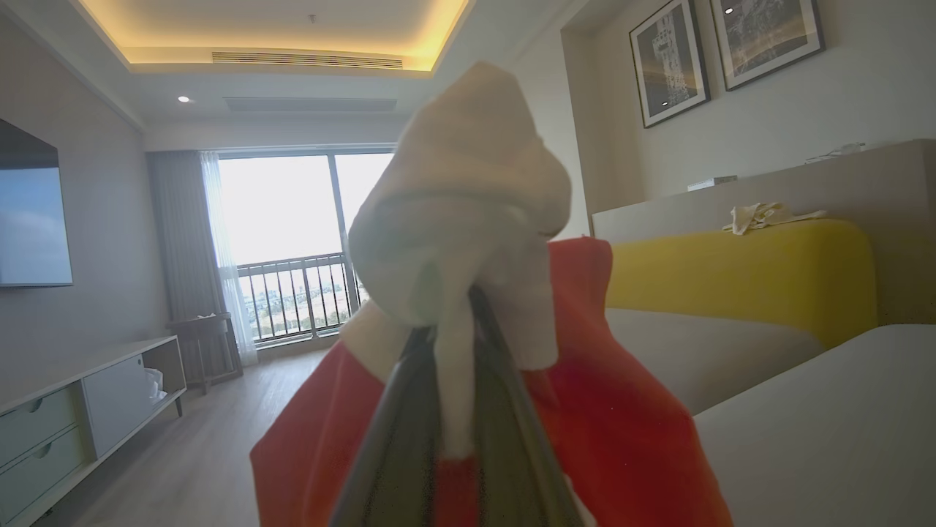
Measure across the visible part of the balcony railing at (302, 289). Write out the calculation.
Physical size ≈ 73.0 cm
Edges: (299, 258), (308, 334)
Size in the image = √((308 - 299)² + (334 - 258)²) = 77 px
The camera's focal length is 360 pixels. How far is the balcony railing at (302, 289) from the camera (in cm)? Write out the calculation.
Depth = focal length · physical size / size in the image = 360 · 73.0 / 77 = 341.3 cm
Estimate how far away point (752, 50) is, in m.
1.584
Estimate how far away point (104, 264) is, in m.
2.057
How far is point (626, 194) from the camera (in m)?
2.404
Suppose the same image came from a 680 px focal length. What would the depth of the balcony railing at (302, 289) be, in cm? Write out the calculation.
Depth = focal length · physical size / size in the image = 680 · 73.0 / 77 = 644.7 cm
